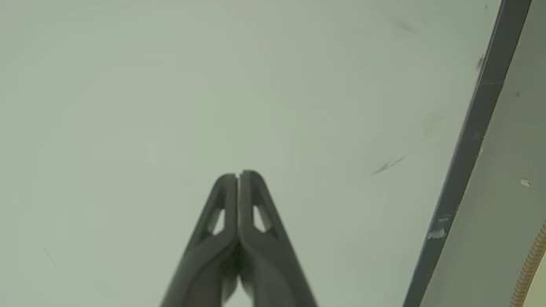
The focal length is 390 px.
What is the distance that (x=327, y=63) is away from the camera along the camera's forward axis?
578mm

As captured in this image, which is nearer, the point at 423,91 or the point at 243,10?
the point at 243,10

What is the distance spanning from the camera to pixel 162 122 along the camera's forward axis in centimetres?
54.5

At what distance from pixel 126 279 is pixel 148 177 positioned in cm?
21.6

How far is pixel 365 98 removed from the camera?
63.1 cm

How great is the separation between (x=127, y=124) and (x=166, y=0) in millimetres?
176

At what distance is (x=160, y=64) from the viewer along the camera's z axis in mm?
509

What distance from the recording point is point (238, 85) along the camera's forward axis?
22.03 inches

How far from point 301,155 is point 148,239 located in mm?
295

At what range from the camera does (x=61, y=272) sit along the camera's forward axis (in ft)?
2.03

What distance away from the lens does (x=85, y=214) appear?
0.58 m

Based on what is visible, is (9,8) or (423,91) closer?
(9,8)

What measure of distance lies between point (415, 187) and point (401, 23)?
0.32m

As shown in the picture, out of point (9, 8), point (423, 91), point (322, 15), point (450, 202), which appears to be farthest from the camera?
point (450, 202)

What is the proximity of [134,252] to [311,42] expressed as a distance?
0.44 meters

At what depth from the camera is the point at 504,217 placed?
647mm

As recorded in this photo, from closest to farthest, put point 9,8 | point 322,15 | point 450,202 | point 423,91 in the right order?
point 9,8
point 322,15
point 423,91
point 450,202

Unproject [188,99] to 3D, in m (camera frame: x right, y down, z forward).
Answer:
(-0.118, -0.077, 0.549)

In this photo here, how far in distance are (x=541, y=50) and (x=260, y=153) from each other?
397 millimetres

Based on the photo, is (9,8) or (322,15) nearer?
(9,8)

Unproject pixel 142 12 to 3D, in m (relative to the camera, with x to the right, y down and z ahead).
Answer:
(-0.158, -0.173, 0.466)

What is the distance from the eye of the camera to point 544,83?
55.2cm

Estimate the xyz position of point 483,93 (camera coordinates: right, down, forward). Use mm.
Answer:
(330, -93, 659)
